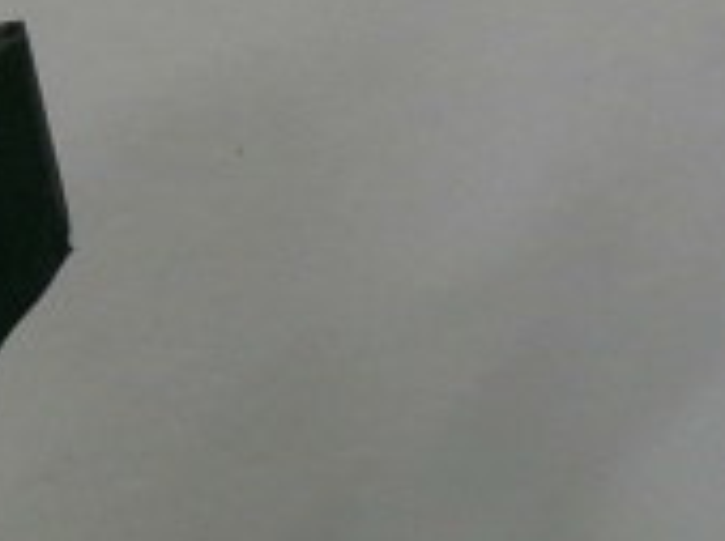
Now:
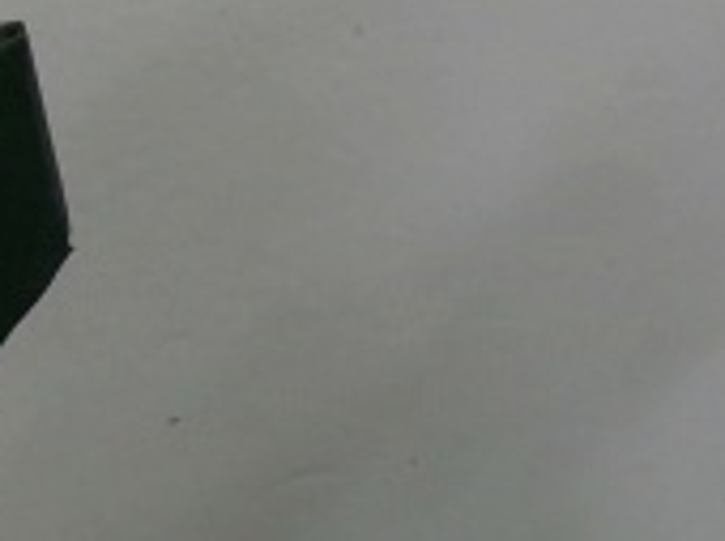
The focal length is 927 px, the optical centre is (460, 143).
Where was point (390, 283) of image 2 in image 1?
[262, 412]
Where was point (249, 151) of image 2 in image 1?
[129, 280]
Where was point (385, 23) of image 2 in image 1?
[271, 140]
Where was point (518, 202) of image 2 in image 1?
[395, 321]
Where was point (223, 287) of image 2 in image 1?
[95, 424]
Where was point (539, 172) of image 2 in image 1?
[418, 288]
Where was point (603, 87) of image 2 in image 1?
[487, 195]
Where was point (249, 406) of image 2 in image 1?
out of view
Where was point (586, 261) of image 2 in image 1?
[462, 380]
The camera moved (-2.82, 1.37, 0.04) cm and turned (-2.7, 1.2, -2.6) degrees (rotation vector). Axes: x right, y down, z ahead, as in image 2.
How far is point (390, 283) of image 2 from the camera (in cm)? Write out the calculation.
Match in image 1: (262, 412)
Lens distortion: small
Without the rotation = (262, 412) rotated by (2.7, -1.2, 2.6) degrees = (233, 357)
Disparity in x = 233 - 390 = -157 px
Pixels from centre = 233 - 460 = -227 px
Depth = (focal length * move right - pixels from centre * move ahead) / disparity = (927 * (-2.82) - (-227) * 0.04) / (-157) = (-2614.14 - (-9.08)) / (-157) = -2605.06 / (-157) = 16.6 cm
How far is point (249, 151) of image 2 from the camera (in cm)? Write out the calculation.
Match in image 1: (129, 280)
Lens distortion: small
Without the rotation = (129, 280) rotated by (2.7, -1.2, 2.6) degrees = (104, 221)
Disparity in x = 104 - 249 = -145 px
Pixels from centre = 104 - 460 = -356 px
Depth = (focal length * move right - pixels from centre * move ahead) / disparity = (927 * (-2.82) - (-356) * 0.04) / (-145) = (-2614.14 - (-14.24)) / (-145) = -2599.9 / (-145) = 17.9 cm
